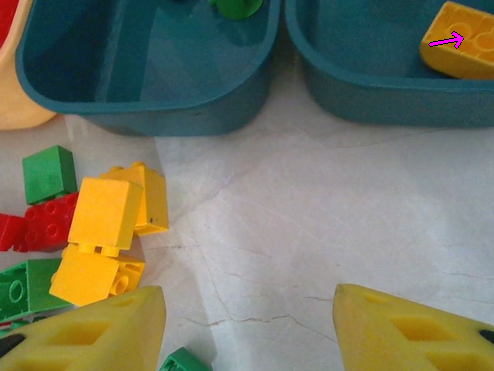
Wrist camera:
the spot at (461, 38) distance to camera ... 0.181 m.
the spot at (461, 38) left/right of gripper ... Right.
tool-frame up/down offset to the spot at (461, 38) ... Up: 0.073 m.
